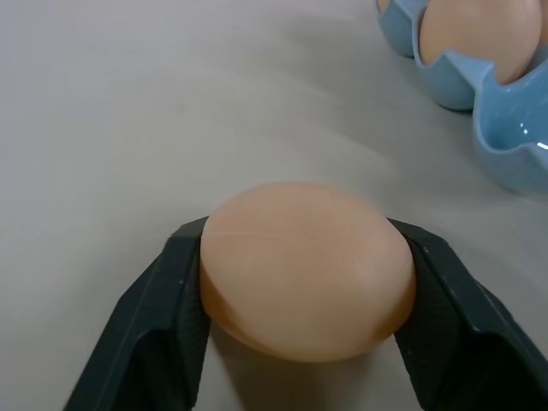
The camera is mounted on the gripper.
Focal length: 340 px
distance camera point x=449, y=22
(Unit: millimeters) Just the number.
117

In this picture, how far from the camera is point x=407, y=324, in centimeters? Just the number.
7.5

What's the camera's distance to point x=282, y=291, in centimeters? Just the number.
6.5

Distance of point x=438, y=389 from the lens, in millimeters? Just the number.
63

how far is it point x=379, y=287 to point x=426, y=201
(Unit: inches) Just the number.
2.3

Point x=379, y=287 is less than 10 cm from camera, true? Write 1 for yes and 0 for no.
1

